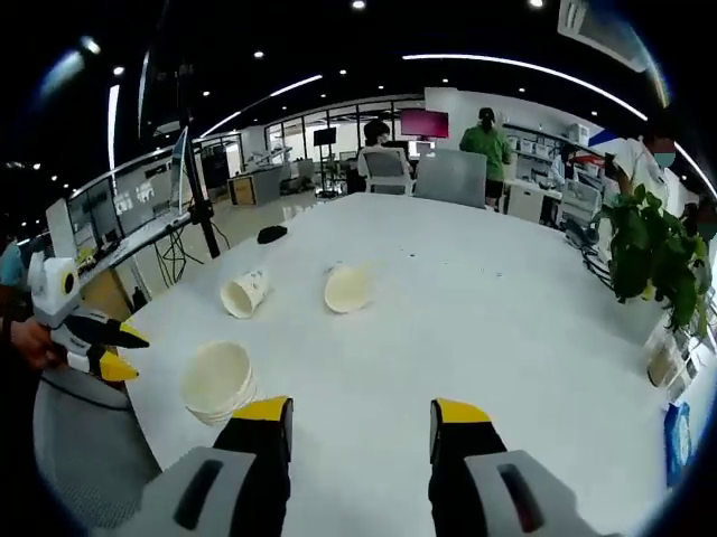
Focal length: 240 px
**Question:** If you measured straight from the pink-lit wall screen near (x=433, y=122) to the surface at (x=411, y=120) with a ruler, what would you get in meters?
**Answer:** 0.27 metres

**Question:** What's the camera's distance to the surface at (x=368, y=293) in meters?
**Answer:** 0.40 metres

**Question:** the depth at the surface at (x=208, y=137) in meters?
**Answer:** 4.53 metres

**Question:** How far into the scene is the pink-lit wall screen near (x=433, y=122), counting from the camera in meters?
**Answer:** 2.28 metres

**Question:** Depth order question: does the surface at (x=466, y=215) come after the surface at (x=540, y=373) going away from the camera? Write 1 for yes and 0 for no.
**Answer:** 1

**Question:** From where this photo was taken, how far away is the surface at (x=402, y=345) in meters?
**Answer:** 0.31 metres

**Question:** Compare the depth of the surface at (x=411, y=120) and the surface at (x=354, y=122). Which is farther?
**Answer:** the surface at (x=354, y=122)

